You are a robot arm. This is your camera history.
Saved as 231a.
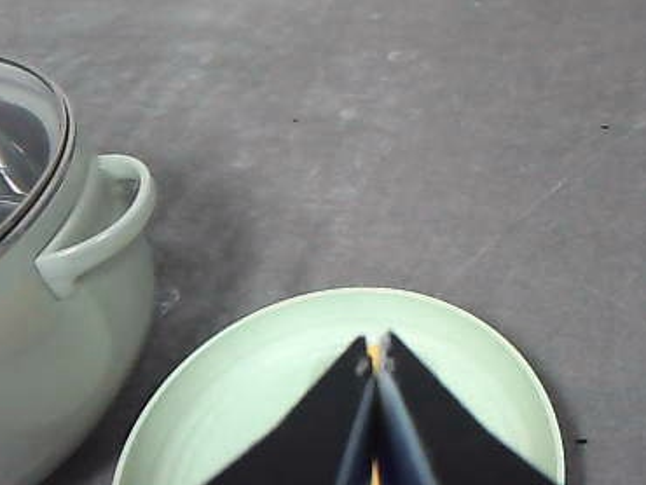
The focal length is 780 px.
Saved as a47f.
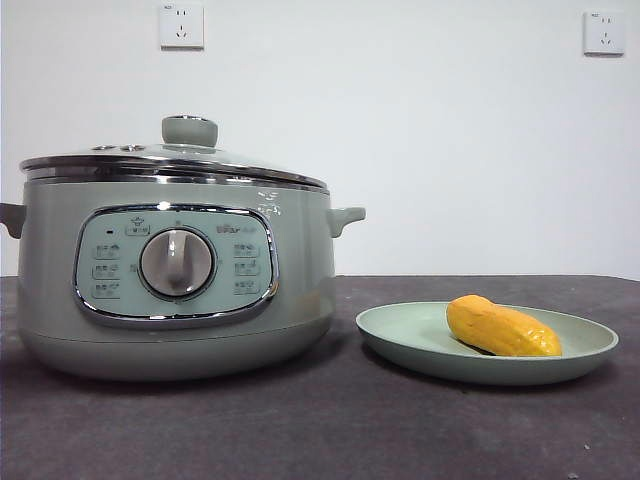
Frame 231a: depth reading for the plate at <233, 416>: 40.6 cm.
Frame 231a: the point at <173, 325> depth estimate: 46.8 cm.
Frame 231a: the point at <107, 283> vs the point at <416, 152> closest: The point at <107, 283>.
